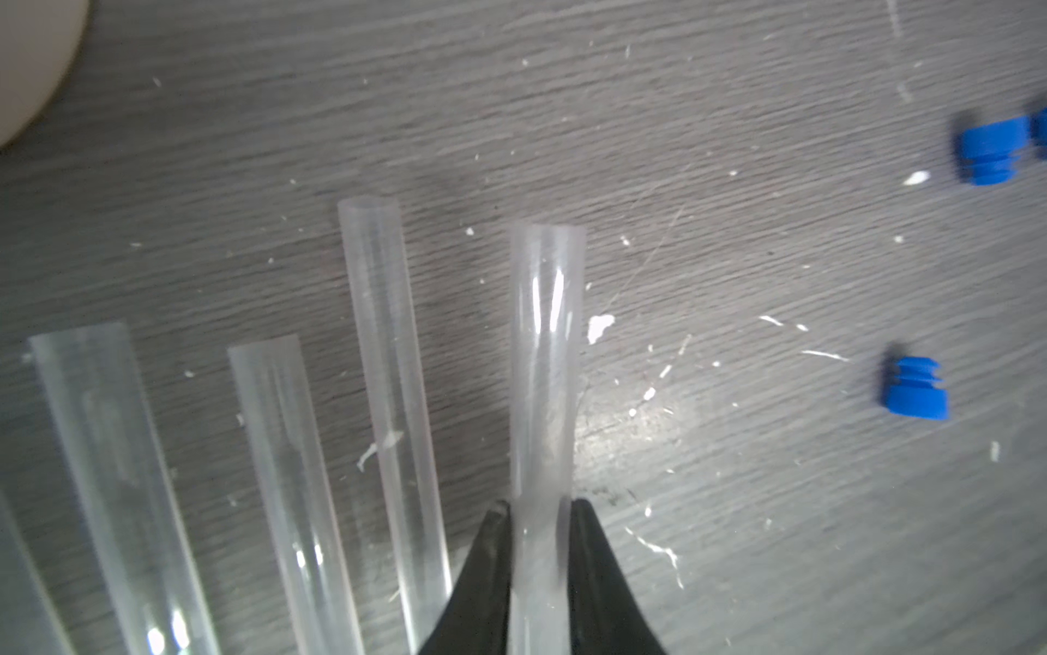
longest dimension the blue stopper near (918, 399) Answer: 2 cm
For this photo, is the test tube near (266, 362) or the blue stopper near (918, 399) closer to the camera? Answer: the test tube
